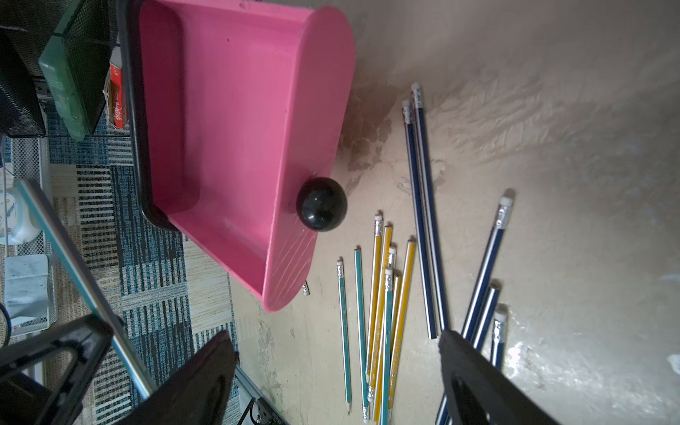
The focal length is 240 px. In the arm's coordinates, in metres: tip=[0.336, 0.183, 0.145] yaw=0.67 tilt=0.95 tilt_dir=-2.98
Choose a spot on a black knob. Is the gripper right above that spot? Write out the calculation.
Black knob: at (322, 199)
Going straight down, the gripper lands at: (474, 277)
Error right in the image ≈ -0.039 m
Error up in the image ≈ 0.054 m
Image right, in the arm's axes = (cos(yaw), sin(yaw)) = (cos(0.67), sin(0.67)) = (0.784, 0.621)
Image up, in the arm's axes = (-sin(yaw), cos(yaw)) = (-0.621, 0.784)
Move = error right · image right + error up · image up = -0.039 · (0.784, 0.621) + 0.054 · (-0.621, 0.784) = (-0.064, 0.018) m
Goal = tip + move = (0.336, 0.183) + (-0.064, 0.018) = (0.272, 0.201) m
Length of the move = √((-0.064)² + 0.018²) = 0.066 m
Lined up (within 0.02 m)? 0.066 ≥ 0.02, so no
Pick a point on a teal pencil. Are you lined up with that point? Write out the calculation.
Teal pencil: at (341, 267)
Going straight down, the gripper lands at: (474, 277)
Error right in the image ≈ -0.153 m
Error up in the image ≈ -0.027 m, ignoring height (the point only appears above the landing spot because of the viewpoint)
Image right, in the arm's axes = (cos(yaw), sin(yaw)) = (cos(0.67), sin(0.67)) = (0.784, 0.621)
Image up, in the arm's axes = (-sin(yaw), cos(yaw)) = (-0.621, 0.784)
Move = error right · image right + error up · image up = -0.153 · (0.784, 0.621) + (-0.027) · (-0.621, 0.784) = (-0.103, -0.116) m
Goal = tip + move = (0.336, 0.183) + (-0.103, -0.116) = (0.233, 0.067) m
Length of the move = √((-0.103)² + (-0.116)²) = 0.155 m
Lined up (within 0.02 m)? 0.155 ≥ 0.02, so no
